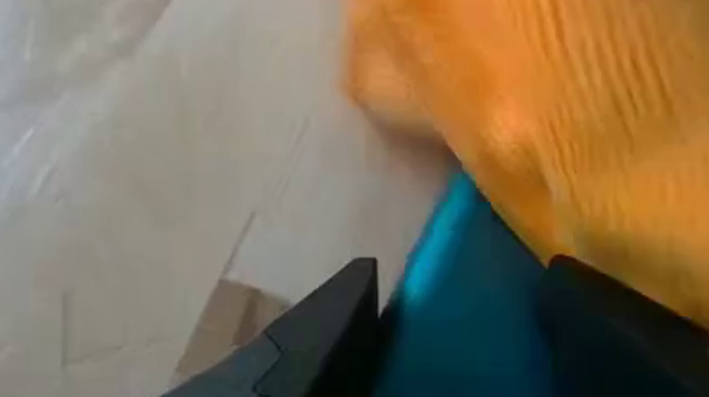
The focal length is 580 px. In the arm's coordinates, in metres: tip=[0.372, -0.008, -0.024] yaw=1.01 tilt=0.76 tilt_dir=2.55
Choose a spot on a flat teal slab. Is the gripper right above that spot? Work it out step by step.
Flat teal slab: pixel (457, 342)
Going straight down, the gripper lands at: (462, 287)
Error right in the image ≈ -0.002 m
Error up in the image ≈ -0.012 m
Image right, in the arm's axes = (cos(yaw), sin(yaw)) = (cos(1.01), sin(1.01)) = (0.532, 0.847)
Image up, in the arm's axes = (-sin(yaw), cos(yaw)) = (-0.847, 0.532)
Move = error right · image right + error up · image up = -0.002 · (0.532, 0.847) + (-0.012) · (-0.847, 0.532) = (0.009, -0.008) m
Goal = tip + move = (0.372, -0.008) + (0.009, -0.008) = (0.381, -0.016) m
Distance to move = √(0.009² + (-0.008)²) = 0.012 m
Lined up (within 0.02 m)? 0.012 < 0.02, so yes
